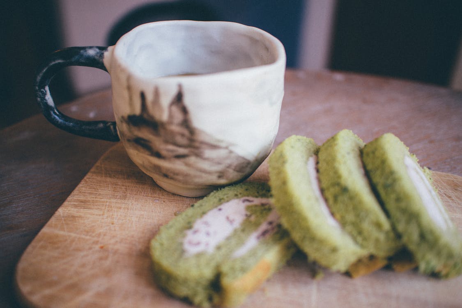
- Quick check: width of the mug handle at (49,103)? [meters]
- Around 0.040 m, I'd say.
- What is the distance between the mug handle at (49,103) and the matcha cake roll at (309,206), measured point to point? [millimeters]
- Best guess: 151 mm.
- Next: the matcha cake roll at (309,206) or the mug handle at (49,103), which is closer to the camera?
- The matcha cake roll is closer to the camera.
